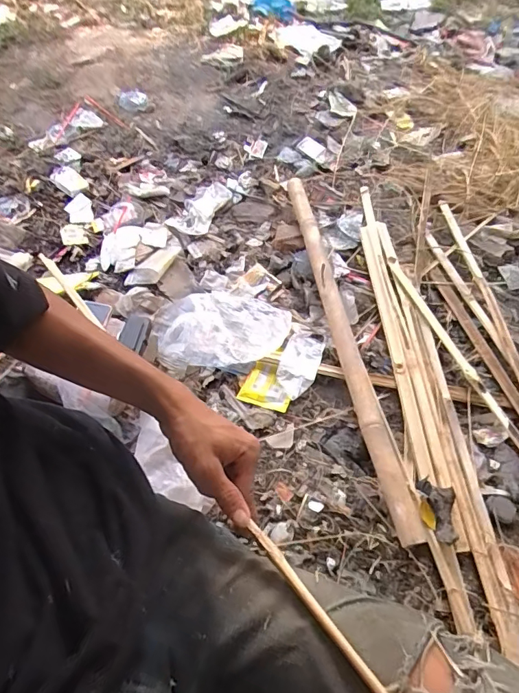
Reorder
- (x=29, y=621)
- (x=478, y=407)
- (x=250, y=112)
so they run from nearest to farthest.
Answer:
(x=29, y=621), (x=478, y=407), (x=250, y=112)

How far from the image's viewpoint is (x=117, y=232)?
1.12 metres

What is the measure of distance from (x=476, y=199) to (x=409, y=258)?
9.72 inches

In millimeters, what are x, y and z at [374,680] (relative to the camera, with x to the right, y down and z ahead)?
(93, 269, 374)

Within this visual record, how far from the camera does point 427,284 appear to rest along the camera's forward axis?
104.8 cm

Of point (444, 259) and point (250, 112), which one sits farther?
point (250, 112)

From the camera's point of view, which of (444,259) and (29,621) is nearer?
(29,621)

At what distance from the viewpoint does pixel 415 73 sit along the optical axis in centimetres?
151.0

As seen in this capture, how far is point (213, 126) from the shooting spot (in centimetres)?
136.3

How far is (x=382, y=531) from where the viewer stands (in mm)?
735

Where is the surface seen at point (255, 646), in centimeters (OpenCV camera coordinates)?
(-0.4, 25.6, 39.5)

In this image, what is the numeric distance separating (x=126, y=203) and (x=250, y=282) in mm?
409

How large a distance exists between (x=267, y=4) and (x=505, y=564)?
180.1 cm

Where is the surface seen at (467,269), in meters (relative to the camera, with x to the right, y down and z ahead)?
(0.475, -0.175, 1.056)

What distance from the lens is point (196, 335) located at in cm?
97.4

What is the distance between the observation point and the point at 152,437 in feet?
2.74

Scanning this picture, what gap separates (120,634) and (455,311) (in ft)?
2.91

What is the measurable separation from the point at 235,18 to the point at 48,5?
709 mm

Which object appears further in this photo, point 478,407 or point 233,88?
point 233,88

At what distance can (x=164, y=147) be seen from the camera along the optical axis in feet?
4.37

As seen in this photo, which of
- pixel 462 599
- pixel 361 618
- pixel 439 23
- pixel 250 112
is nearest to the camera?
pixel 361 618

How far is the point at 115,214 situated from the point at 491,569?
3.637ft

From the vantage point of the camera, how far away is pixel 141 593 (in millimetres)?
381
